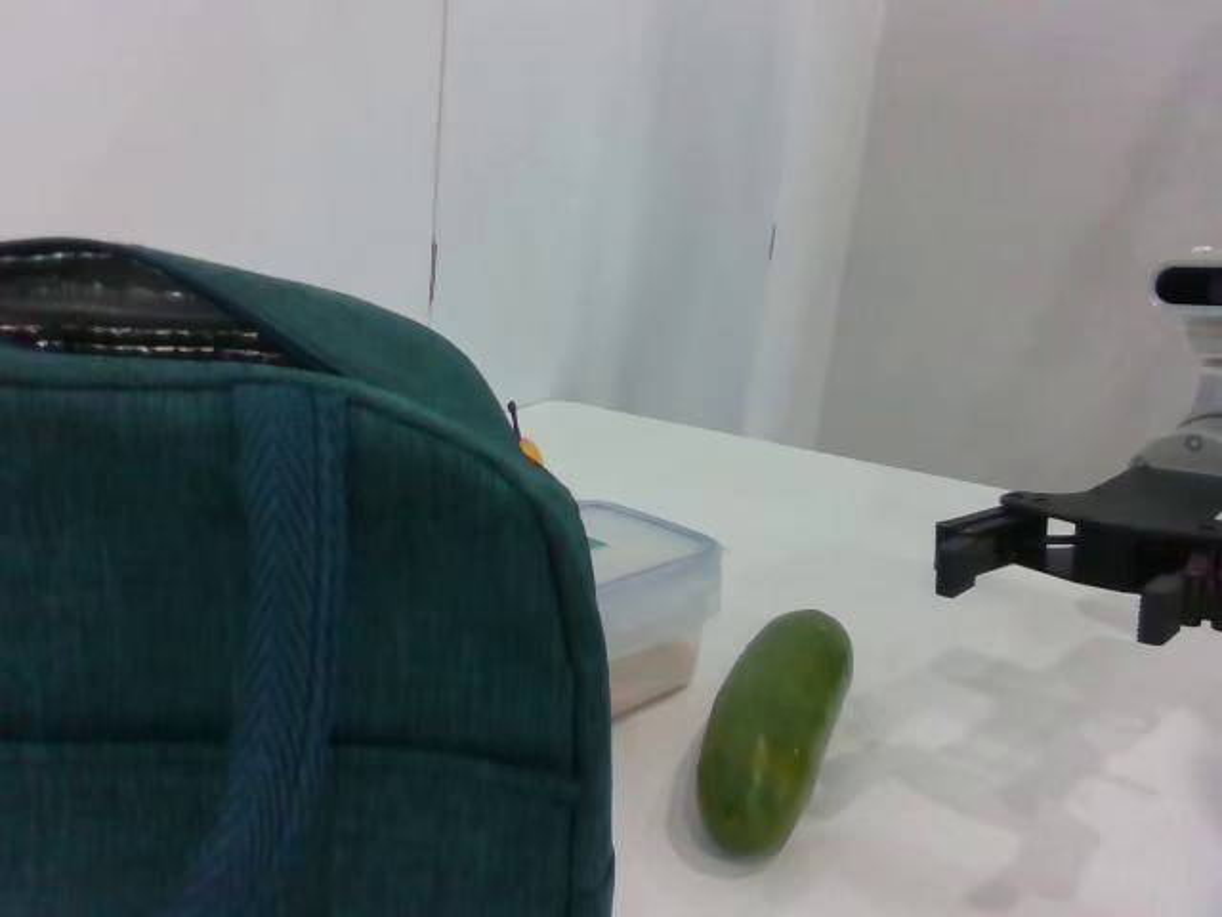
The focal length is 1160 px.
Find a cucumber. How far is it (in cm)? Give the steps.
Location: (774, 755)
Endpoints: (710, 710), (826, 750)
Size in pixels = sqrt((826 - 710)^2 + (750 - 710)^2) = 123 px
Real size: about 4.4 cm
Distance from the camera = focal length * real size / size in pixels = 1160 * 4.4 / 123 = 41.5 cm
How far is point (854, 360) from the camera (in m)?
1.648
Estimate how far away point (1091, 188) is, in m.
1.495
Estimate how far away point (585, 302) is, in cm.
103.7
